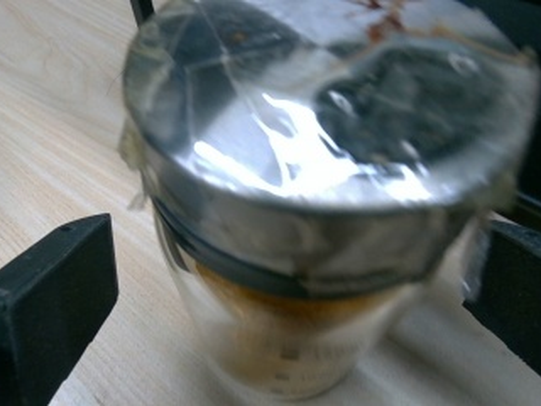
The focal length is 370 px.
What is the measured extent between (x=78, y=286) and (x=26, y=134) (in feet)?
0.53

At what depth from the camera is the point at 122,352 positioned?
12.5 centimetres

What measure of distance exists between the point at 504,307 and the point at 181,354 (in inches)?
3.82

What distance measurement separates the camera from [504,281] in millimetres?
77

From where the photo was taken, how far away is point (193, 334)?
128 millimetres

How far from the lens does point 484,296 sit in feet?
0.27

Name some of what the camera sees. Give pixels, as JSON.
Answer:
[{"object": "orange-filled jar", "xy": [320, 210]}]

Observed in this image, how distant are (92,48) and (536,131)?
0.26 meters

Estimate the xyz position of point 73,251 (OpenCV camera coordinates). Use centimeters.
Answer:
(-3.6, 0.9, 6.5)

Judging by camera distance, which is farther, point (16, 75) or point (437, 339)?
point (16, 75)

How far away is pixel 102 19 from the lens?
255 millimetres

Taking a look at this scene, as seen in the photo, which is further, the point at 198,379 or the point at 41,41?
the point at 41,41

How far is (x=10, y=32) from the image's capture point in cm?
24.7

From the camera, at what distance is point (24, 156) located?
17.9 cm

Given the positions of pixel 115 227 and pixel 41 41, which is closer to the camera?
pixel 115 227

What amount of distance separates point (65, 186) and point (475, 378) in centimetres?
18.3

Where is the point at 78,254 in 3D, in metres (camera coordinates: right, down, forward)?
(-0.036, 0.010, 0.066)

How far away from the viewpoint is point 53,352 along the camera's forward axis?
60mm
